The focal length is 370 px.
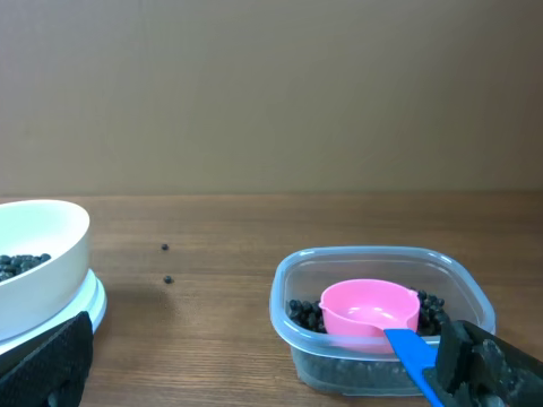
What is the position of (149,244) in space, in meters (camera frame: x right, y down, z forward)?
(-0.165, 0.056, 0.497)

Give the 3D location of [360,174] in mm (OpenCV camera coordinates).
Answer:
(150, -49, 619)

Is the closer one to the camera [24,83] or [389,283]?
[389,283]

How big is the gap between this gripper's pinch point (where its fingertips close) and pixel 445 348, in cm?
4.8

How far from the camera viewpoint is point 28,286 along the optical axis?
0.903ft

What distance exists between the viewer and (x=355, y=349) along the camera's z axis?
23.6 centimetres

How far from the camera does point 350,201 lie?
59.4 centimetres

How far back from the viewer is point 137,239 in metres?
0.514

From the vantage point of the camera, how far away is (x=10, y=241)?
385 mm

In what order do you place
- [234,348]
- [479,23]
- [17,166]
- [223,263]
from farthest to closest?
[17,166] > [479,23] > [223,263] > [234,348]

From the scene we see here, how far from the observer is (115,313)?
0.376 metres

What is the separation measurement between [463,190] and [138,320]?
541mm

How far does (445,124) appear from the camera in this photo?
22.64 inches

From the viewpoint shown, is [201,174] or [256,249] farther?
[201,174]

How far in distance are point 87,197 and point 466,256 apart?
24.00 inches

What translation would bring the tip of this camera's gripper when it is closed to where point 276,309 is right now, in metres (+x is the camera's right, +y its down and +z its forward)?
(0.004, 0.043, 0.173)

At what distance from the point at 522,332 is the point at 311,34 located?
17.63 inches

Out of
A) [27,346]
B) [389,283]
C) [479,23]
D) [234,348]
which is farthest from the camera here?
[479,23]

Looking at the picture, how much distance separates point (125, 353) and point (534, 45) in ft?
2.137

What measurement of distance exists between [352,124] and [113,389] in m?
0.474

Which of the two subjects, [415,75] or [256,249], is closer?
[256,249]

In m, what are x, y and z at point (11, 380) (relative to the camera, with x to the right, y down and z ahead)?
(-0.048, 0.033, 0.067)

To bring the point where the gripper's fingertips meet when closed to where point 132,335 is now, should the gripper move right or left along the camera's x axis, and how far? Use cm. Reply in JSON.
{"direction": "left", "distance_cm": 13.2}

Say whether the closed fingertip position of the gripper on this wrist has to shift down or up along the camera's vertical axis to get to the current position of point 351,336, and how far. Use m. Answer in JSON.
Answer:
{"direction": "down", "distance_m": 0.053}

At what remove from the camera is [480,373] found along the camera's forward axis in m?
0.082

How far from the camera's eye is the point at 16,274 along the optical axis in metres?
0.342

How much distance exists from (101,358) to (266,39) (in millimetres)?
458
